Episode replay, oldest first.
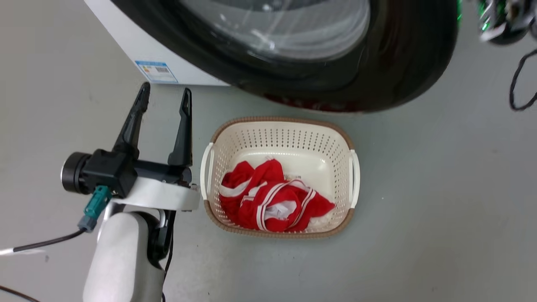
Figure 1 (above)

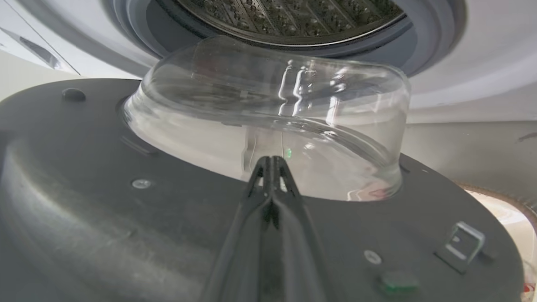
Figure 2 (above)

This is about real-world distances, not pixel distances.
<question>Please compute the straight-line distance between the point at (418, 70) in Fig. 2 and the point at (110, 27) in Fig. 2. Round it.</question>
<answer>Close to 33 centimetres.</answer>
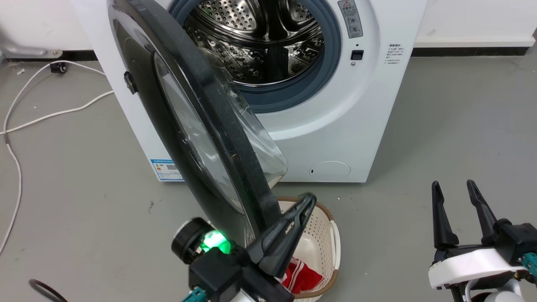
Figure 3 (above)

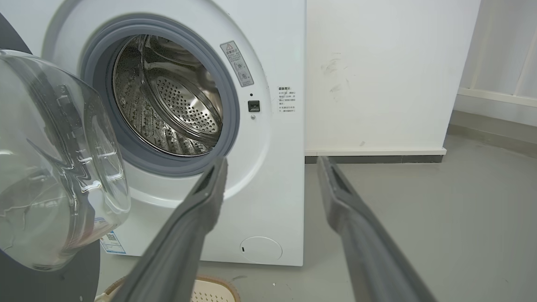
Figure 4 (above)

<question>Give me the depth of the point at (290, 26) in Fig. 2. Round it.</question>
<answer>Somewhere near 46 centimetres.</answer>
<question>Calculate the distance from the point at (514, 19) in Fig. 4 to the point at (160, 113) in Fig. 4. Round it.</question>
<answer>approx 175 centimetres</answer>
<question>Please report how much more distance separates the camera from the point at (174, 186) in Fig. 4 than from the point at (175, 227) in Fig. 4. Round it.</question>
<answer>Roughly 49 centimetres farther from the camera.</answer>
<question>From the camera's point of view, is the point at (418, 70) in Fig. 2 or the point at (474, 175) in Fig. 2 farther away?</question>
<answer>The point at (474, 175) in Fig. 2, I'd say.</answer>
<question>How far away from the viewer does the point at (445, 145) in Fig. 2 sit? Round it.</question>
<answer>Maybe 53 centimetres.</answer>
